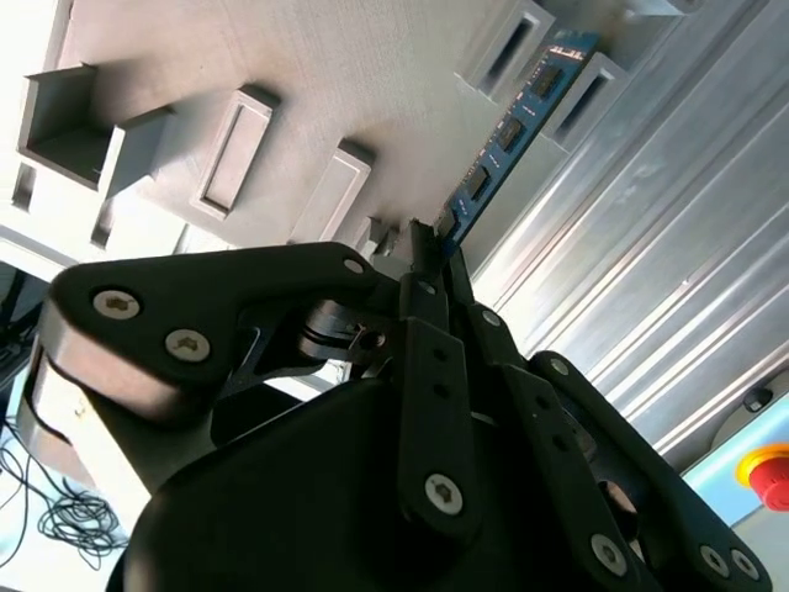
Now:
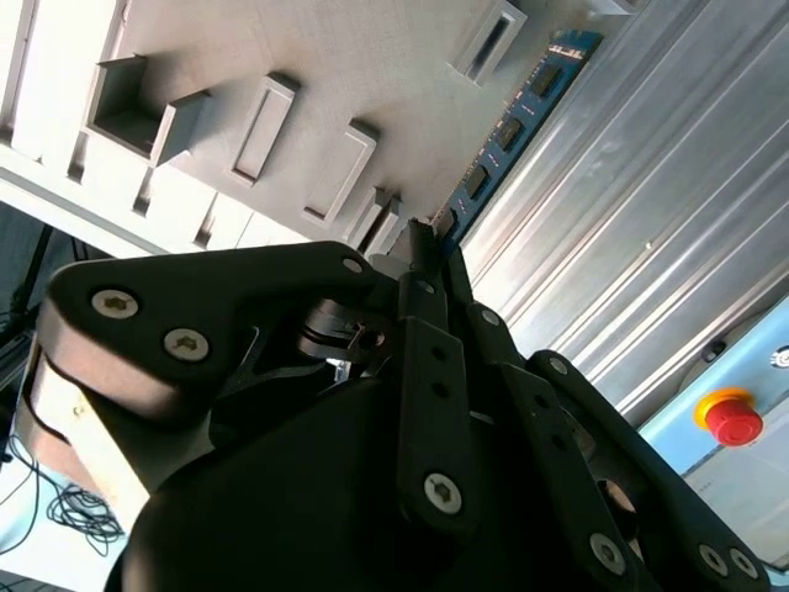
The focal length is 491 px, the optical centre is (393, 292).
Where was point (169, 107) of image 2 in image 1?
[117, 130]
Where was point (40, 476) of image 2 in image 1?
[29, 489]
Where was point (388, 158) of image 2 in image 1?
[385, 184]
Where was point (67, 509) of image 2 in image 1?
[58, 523]
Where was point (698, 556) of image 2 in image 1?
on the gripper
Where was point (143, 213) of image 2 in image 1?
[103, 246]
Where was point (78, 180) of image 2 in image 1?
[25, 208]
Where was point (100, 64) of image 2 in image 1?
[33, 77]
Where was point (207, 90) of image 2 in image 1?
[170, 106]
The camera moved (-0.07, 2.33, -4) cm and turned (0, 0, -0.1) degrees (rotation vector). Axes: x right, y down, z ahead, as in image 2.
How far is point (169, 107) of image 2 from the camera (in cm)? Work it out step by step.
Same point in image 1: (117, 130)
Lens distortion: small
Corrected for the turn = (117, 130) rotated by (0, 0, 0.1) degrees = (117, 130)
Disparity in x = 117 - 169 = -52 px
Pixels from centre = 117 - 393 = -276 px
Depth = (focal length * move right - pixels from centre * move ahead) / disparity = (491 * (-0.07) - (-276) * (-4)) / (-52) = (-34.37 - 1104) / (-52) = -1138.37 / (-52) = 21.9 cm
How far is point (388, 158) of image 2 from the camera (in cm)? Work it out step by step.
Same point in image 1: (385, 184)
Lens distortion: small
Corrected for the turn = (385, 184) rotated by (0, 0, 0.1) degrees = (385, 184)
Disparity in y = 184 - 158 = 26 px
Pixels from centre = 184 - 292 = -108 px
Depth = (focal length * move down - pixels from centre * move ahead) / disparity = (491 * 2.33 - (-108) * (-4)) / 26 = (1144.03 - 432) / 26 = 712.03 / 26 = 27.4 cm
